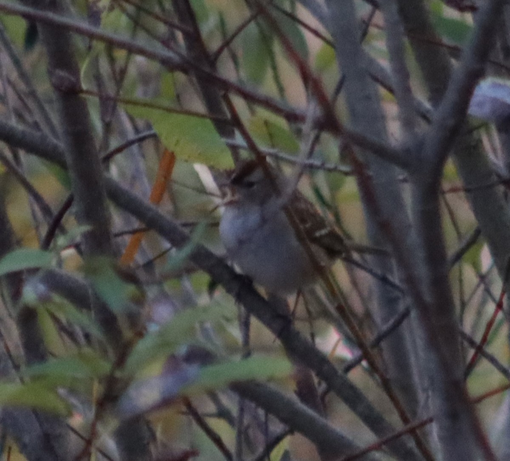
Could you tell me the width of the bird at [276, 230]? Answer in centimeters.
Answer: About 7.1 cm
How far does the orange stick at [153, 199] sit from the bird at [276, 230]? Answer in centimeters.
Answer: About 21.5 cm
How far away does the orange stick at [153, 199] sit from the point where this was shot? Answer in centimeters.
Answer: About 78.4 cm
